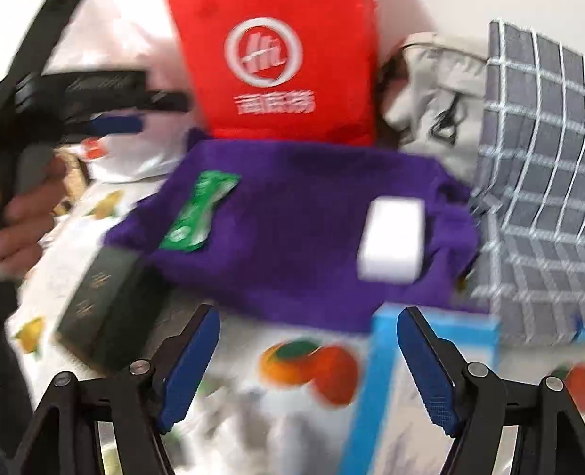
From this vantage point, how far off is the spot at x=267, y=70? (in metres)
0.285 m
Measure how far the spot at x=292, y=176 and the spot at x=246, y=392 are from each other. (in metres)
0.245 m
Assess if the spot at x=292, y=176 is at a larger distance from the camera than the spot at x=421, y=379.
yes
